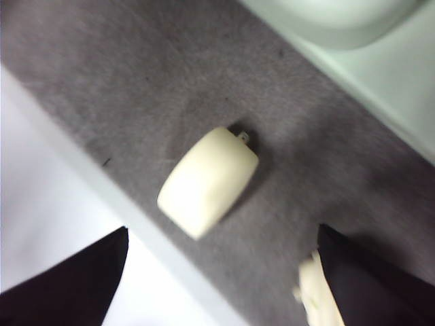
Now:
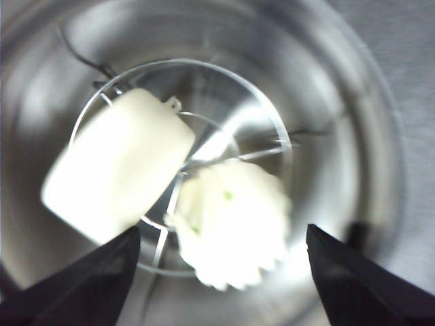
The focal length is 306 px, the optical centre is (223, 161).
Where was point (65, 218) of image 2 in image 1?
moved
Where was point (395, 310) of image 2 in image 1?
on the gripper
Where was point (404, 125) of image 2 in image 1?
out of view
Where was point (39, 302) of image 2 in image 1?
on the gripper
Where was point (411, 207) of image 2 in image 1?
out of view
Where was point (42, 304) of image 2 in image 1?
on the gripper
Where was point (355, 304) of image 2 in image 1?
on the gripper
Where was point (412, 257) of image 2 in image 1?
out of view
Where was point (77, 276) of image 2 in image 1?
on the gripper
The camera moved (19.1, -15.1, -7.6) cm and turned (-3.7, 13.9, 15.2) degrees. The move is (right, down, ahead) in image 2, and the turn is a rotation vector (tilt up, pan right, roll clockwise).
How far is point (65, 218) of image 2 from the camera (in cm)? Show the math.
Same point in image 1: it moved, so can't triangulate
Depth ≈ 12.0 cm
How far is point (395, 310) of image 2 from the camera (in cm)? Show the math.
Same point in image 1: it moves with the camera, so can't triangulate
Depth ≈ 6.9 cm
